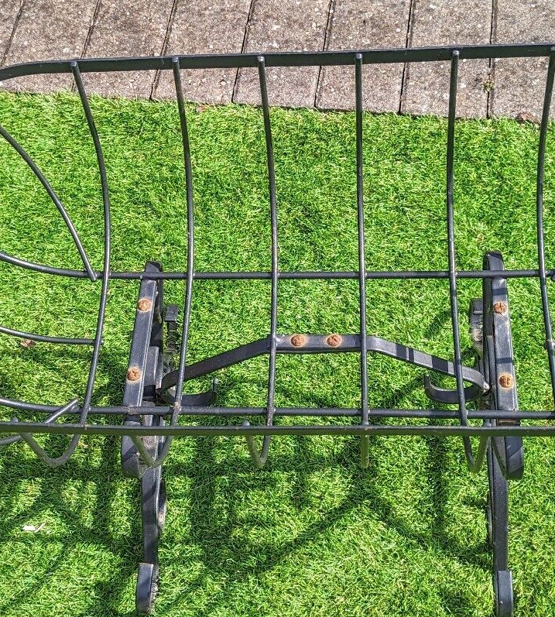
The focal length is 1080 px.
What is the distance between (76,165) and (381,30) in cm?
100

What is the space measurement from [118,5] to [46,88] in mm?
374

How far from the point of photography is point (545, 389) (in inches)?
103

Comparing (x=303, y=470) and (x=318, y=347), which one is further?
(x=303, y=470)

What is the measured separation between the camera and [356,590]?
240 cm

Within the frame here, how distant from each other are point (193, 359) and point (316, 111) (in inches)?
34.6

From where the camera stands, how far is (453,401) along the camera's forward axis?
93.6 inches

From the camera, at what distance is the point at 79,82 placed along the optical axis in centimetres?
201

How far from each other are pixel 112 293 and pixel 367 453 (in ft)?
3.81

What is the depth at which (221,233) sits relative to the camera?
9.56 feet

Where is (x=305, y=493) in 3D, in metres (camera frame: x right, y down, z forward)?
(0.06, 0.42, 2.53)

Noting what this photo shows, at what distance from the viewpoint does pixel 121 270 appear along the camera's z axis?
2.82 m

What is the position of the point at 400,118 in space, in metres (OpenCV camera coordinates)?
(0.36, -0.55, 3.07)

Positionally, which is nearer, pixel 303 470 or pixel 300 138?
pixel 303 470

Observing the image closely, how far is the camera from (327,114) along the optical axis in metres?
3.11

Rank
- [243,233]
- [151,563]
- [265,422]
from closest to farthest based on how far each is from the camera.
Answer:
1. [265,422]
2. [151,563]
3. [243,233]

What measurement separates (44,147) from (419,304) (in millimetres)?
1184

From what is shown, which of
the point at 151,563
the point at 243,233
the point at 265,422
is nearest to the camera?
the point at 265,422

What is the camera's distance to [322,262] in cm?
285

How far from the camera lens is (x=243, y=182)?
3008 mm

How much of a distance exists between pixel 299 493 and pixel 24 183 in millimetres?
1208

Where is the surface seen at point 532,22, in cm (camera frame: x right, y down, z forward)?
(77, -86, 319)

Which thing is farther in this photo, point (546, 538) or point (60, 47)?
point (60, 47)
